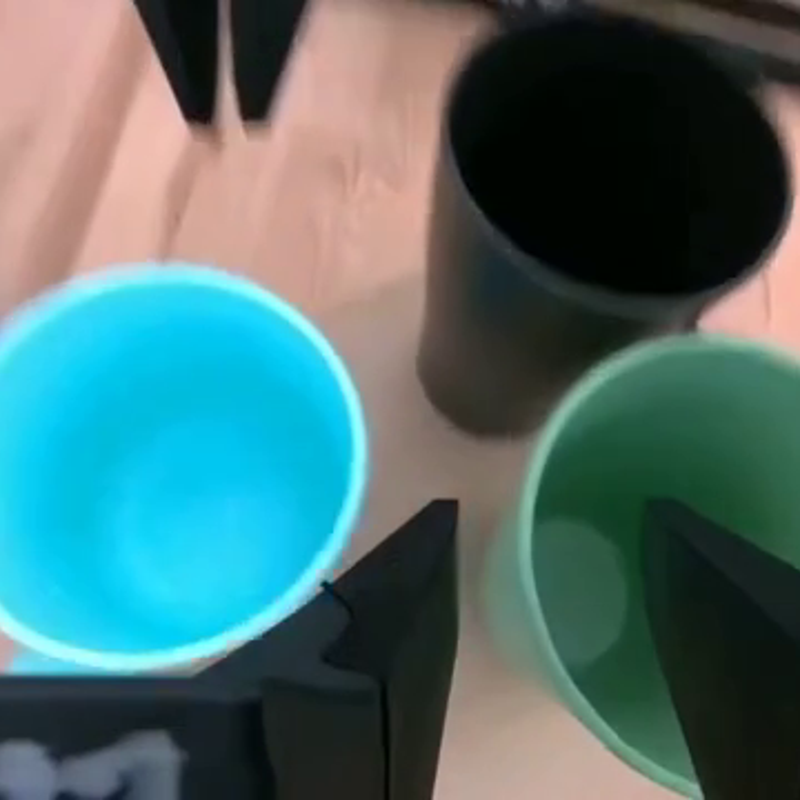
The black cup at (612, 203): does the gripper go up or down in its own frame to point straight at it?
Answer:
The gripper should go up.
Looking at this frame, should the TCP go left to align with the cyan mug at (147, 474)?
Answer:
Yes
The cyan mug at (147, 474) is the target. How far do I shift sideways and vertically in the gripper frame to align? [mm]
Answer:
The gripper should go 116mm to the left and 45mm down.
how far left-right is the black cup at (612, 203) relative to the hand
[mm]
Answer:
About 26mm to the right.
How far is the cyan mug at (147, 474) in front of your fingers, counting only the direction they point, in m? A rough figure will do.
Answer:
0.11m from the fingertips.
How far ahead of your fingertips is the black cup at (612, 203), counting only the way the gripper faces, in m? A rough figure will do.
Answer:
Roughly 0.11m.
